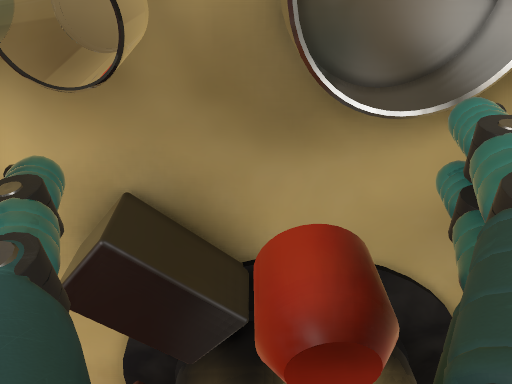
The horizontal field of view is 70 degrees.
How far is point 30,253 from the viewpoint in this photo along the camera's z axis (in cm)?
7.9

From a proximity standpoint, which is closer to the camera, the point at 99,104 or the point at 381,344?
the point at 381,344

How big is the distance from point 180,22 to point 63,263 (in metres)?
0.183

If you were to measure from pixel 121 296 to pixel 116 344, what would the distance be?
13.0 cm

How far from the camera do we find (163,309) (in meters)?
0.210

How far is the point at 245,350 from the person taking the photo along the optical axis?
252 millimetres

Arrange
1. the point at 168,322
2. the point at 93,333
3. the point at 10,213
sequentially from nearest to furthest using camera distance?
the point at 10,213 < the point at 168,322 < the point at 93,333

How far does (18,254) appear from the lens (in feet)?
0.259

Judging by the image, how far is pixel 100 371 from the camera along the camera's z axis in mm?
326

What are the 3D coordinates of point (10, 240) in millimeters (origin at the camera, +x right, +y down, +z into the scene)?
(-56, 11, 83)

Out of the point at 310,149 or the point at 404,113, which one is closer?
the point at 404,113

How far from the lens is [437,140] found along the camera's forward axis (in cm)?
20.8

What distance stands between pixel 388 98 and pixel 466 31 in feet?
0.161

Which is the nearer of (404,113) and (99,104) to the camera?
(404,113)

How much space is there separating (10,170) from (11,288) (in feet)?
0.212

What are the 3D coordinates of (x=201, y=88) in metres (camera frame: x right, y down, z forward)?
(-0.028, -0.054, 0.189)

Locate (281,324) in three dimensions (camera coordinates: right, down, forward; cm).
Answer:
(0.7, 3.7, 10.2)

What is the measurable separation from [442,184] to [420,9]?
0.091 meters

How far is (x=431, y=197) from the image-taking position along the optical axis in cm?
22.9

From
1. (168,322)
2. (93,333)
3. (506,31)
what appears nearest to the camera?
(506,31)

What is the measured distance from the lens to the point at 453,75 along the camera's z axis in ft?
0.557

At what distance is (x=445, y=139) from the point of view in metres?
0.208

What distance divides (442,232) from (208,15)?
199 millimetres
